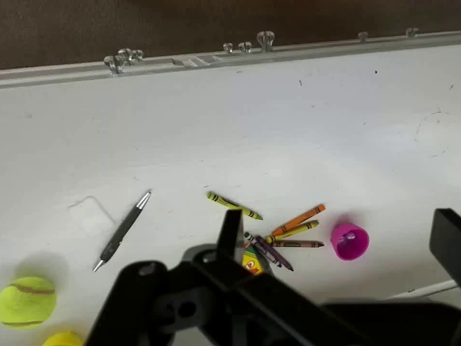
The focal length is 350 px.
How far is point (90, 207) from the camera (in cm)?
45.8
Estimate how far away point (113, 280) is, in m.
0.502
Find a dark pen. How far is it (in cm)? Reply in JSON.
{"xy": [124, 230], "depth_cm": 47.5}
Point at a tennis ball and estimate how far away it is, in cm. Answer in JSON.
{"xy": [26, 302], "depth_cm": 42.3}
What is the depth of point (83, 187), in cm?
44.8
